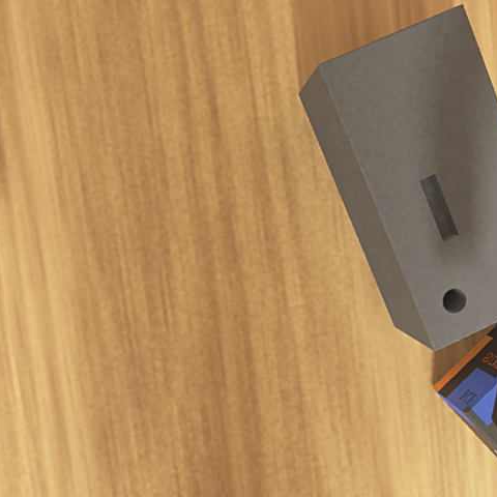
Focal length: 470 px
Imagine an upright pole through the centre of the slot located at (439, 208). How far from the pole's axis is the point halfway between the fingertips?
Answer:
roughly 2.5 in
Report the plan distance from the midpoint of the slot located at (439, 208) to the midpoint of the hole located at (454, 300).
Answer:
roughly 0.9 in
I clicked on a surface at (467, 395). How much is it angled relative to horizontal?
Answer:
roughly 90 degrees
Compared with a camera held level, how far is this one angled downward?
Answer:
roughly 84 degrees
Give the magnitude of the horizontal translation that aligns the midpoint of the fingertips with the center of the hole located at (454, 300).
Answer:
roughly 2.4 in
